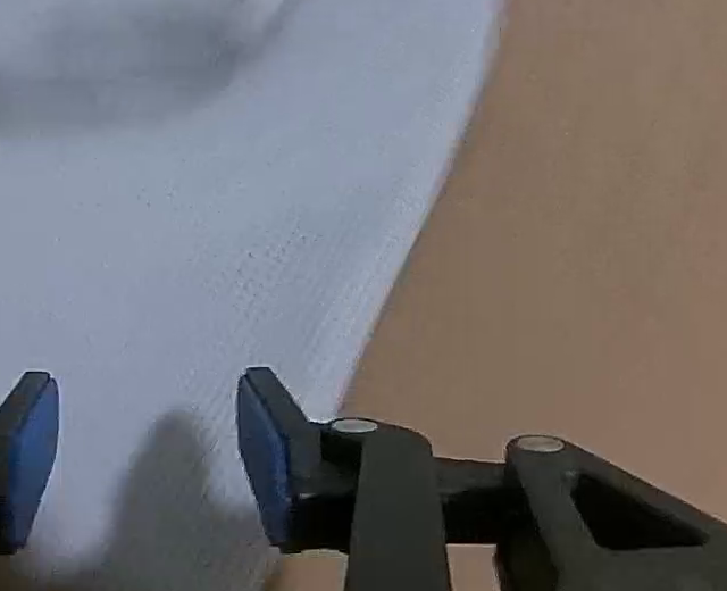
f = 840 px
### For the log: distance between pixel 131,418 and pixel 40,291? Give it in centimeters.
5.5 centimeters

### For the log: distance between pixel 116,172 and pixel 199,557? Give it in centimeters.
14.7 centimeters

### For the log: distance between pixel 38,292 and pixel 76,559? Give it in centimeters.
8.9 centimeters

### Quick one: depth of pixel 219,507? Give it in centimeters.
19.4 centimeters

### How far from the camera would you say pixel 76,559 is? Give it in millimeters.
178 millimeters

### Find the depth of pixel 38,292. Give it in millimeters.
234 millimeters

